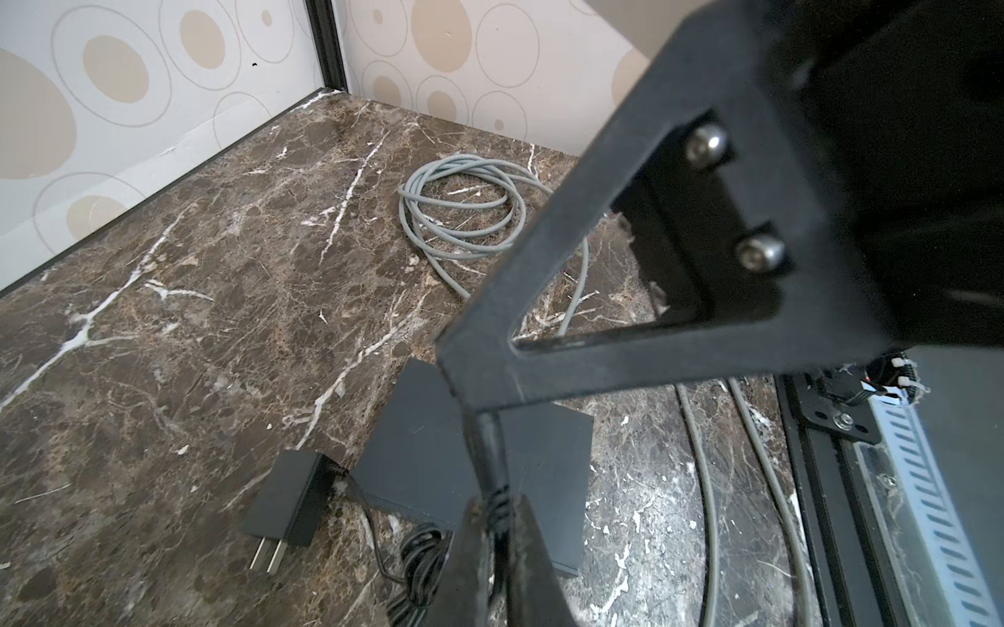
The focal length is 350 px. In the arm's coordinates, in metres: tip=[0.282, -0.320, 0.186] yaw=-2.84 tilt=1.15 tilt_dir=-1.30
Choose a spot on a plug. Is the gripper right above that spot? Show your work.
Plug: at (291, 501)
Where the gripper would land: (494, 516)
Offset right in the picture ~ -0.118 m
Offset up in the picture ~ 0.036 m
Picture right, in the arm's axes = (cos(yaw), sin(yaw)) = (cos(-2.84), sin(-2.84)) = (-0.955, -0.297)
Picture up, in the arm's axes = (-sin(yaw), cos(yaw)) = (0.297, -0.955)
Move = offset right * picture right + offset up * picture up = -0.118 * (-0.955, -0.297) + 0.036 * (0.297, -0.955) = (0.123, 0.001) m
Target = tip + move = (0.282, -0.320) + (0.123, 0.001) = (0.405, -0.319) m
Distance to move = sqrt(0.123**2 + 0.001**2) = 0.123 m
Lined up (within 0.02 m)? 0.123 >= 0.02, so no
